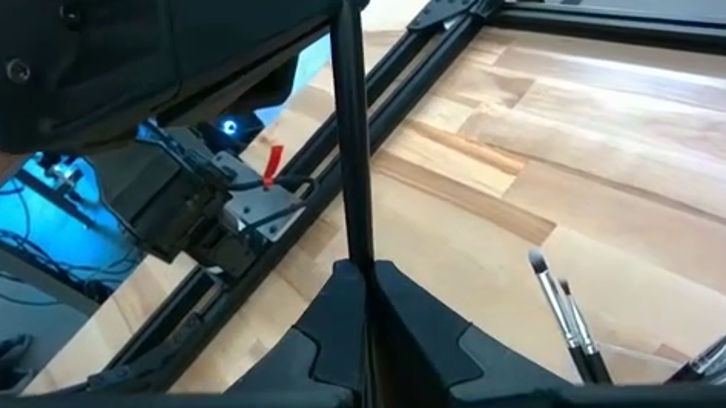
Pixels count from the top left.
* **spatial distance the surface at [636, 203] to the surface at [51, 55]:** 37 centimeters
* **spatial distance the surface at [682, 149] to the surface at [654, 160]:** 2 centimeters
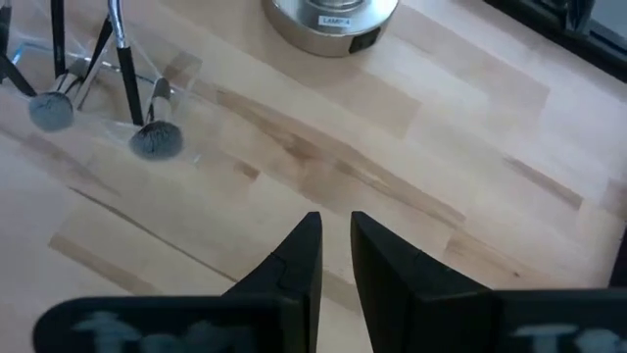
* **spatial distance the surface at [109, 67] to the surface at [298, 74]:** 16 centimeters
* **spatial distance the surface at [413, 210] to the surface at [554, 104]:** 19 centimeters
